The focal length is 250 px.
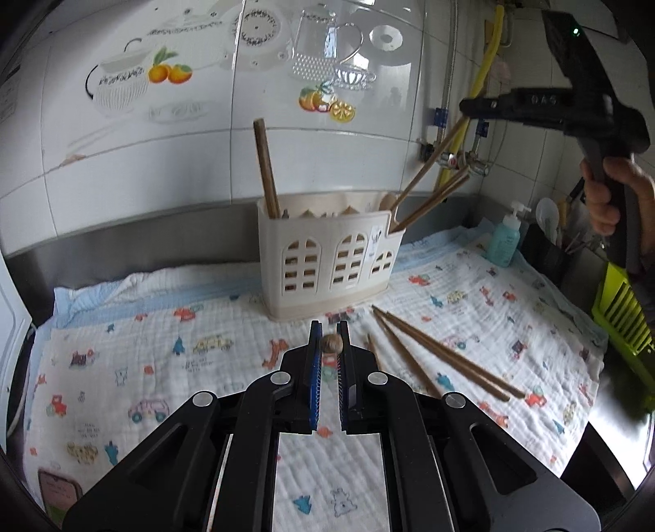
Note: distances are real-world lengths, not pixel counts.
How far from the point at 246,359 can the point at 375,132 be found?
1.348 ft

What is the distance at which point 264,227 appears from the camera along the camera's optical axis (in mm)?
252

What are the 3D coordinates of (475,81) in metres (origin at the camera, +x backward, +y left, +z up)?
(-0.349, -0.298, 0.377)

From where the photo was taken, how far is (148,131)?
242mm

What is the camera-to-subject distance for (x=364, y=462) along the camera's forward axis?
17.4 centimetres

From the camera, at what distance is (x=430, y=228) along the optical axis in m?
0.56

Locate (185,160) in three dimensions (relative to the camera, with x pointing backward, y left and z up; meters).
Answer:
(-0.292, 0.205, 0.148)

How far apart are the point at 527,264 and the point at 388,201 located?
16.40 inches

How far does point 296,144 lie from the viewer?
358mm

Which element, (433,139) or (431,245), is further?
(431,245)

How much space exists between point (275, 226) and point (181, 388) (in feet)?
0.66

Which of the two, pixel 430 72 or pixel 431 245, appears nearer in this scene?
pixel 430 72

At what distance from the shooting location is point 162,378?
21.2 cm

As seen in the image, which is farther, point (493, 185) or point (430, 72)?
point (493, 185)

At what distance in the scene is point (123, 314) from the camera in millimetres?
268

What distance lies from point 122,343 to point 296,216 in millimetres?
288

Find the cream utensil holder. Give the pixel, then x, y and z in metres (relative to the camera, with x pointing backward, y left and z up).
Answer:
[328,262], at (-0.293, 0.003, 0.003)

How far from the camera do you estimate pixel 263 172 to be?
19.5cm

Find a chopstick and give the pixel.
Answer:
(426,164)

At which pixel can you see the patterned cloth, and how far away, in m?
[164,368], 0.222 m
